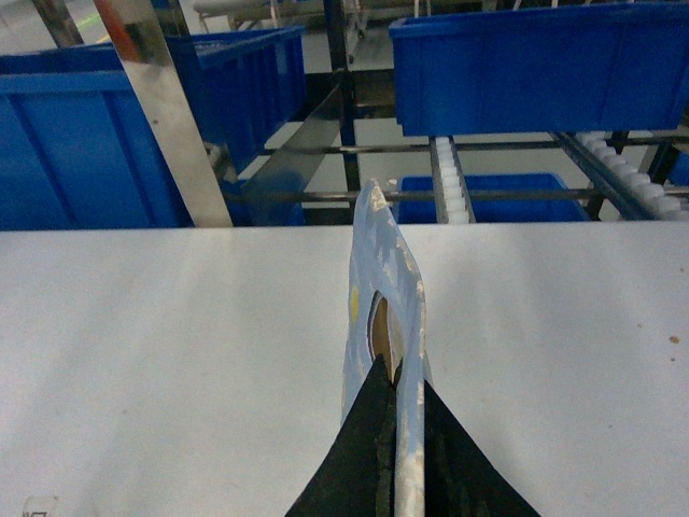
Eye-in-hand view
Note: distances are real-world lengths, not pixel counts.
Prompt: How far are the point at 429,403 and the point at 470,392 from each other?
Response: 7 inches

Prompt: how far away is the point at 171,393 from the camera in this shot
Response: 11 inches

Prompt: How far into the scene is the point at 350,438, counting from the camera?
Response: 3 inches

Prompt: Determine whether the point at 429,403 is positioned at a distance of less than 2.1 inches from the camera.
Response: nope

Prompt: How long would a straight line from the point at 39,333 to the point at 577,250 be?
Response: 16 inches

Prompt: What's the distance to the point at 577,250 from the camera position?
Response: 13 inches

